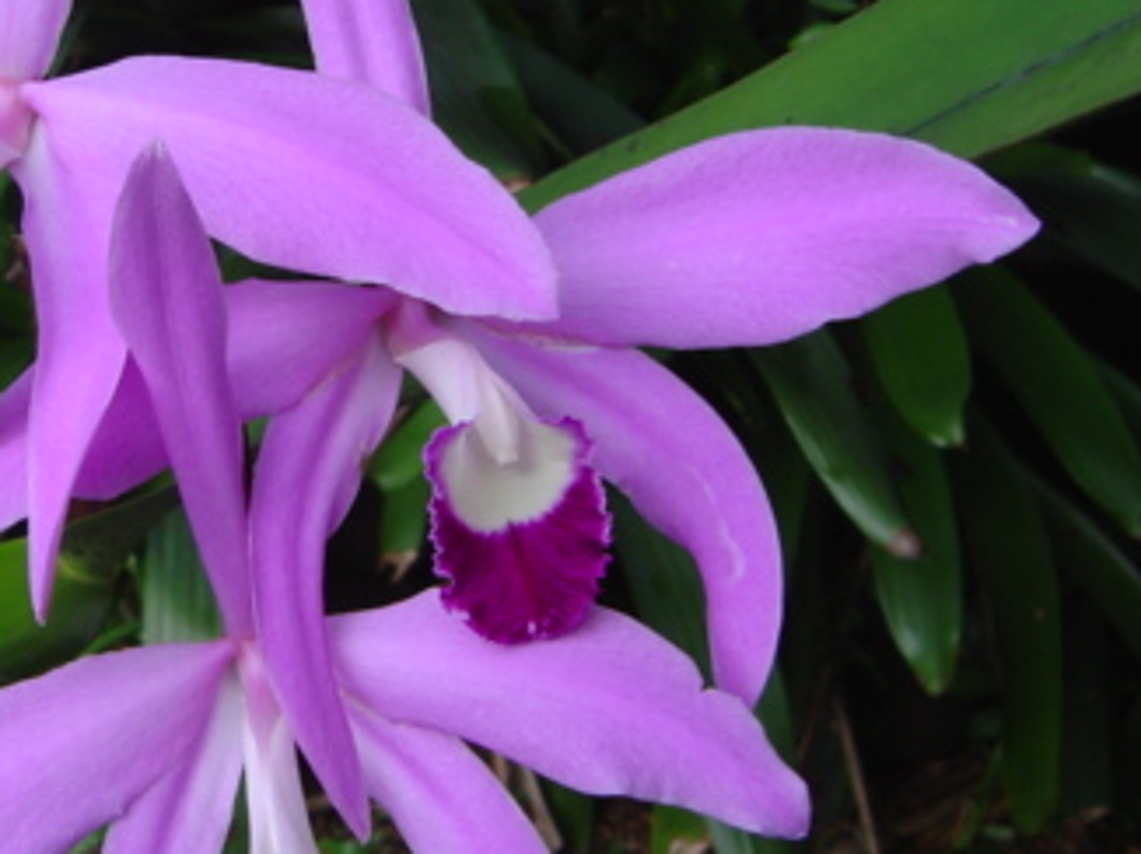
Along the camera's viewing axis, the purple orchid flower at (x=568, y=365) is 368 mm out.
